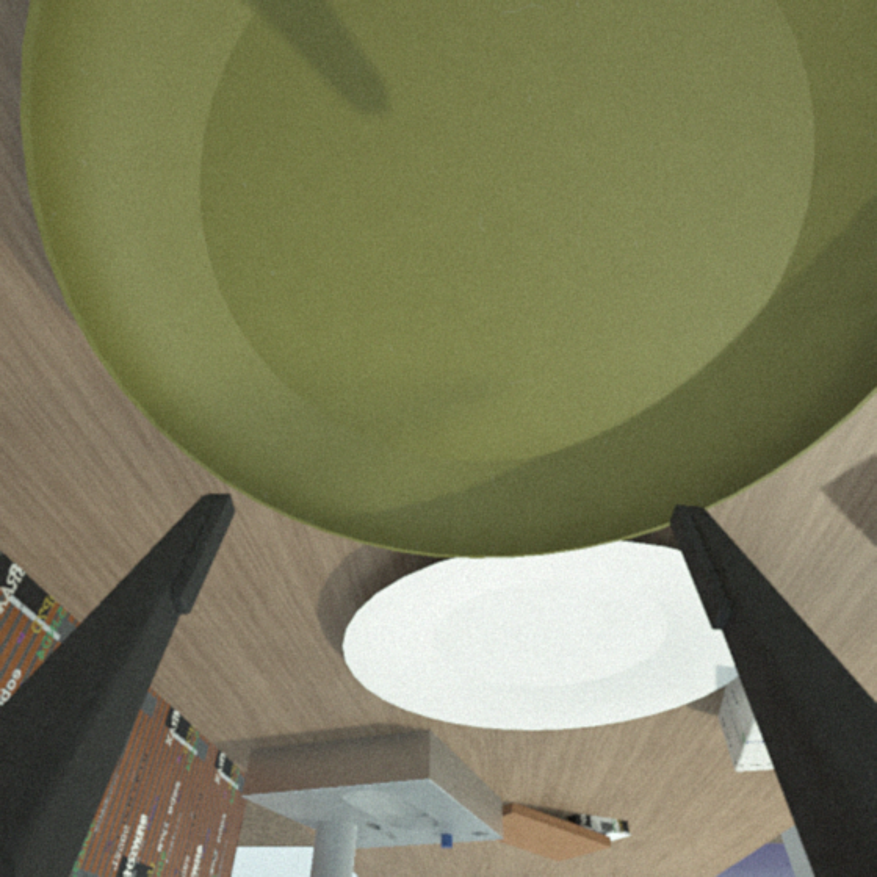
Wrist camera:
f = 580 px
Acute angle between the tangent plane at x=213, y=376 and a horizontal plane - 32°
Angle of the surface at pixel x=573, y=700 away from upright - 75°
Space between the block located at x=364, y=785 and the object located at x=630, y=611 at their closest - 0.061 m
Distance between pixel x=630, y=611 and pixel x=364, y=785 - 0.266 m
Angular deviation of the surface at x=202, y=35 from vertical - 65°
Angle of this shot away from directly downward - 45°
